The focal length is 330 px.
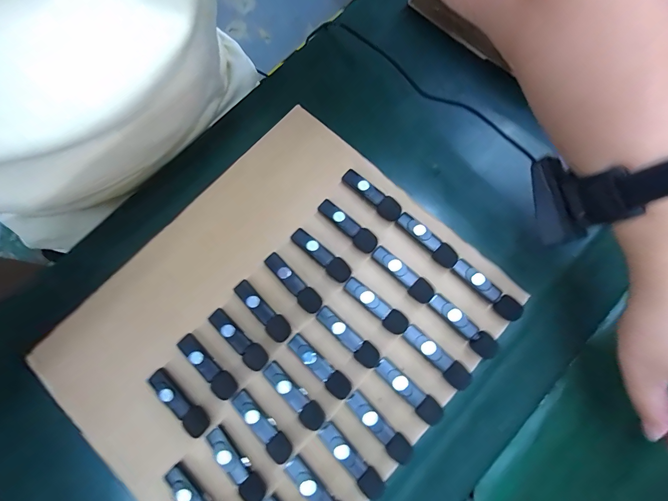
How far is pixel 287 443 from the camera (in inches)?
10.56

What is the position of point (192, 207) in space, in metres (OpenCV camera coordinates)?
(-0.156, -0.047, 0.366)

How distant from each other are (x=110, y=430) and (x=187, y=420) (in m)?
0.074

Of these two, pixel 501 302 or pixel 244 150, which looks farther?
pixel 244 150

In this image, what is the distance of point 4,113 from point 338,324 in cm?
25.0

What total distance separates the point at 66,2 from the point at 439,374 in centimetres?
34.2

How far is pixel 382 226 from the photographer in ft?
1.049

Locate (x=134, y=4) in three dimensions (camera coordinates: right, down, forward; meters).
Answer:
(-0.107, -0.132, 0.178)

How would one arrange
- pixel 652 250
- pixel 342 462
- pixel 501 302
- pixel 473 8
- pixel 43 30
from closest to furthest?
pixel 43 30, pixel 652 250, pixel 473 8, pixel 342 462, pixel 501 302

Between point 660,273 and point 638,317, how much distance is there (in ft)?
0.118

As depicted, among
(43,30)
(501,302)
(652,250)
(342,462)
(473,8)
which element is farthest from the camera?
(501,302)

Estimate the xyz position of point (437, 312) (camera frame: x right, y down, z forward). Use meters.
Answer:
(0.090, 0.054, 0.289)

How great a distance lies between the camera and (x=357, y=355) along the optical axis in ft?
0.927

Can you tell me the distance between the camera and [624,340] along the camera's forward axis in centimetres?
22.3

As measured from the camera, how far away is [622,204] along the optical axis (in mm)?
207

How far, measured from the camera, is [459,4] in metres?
0.224

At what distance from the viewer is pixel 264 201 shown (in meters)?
0.366

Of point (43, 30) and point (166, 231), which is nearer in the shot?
point (43, 30)

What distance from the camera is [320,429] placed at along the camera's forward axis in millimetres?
269

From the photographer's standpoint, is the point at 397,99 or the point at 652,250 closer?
the point at 652,250

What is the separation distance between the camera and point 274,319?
290 mm

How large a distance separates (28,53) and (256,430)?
0.282 m

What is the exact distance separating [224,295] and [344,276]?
0.459ft
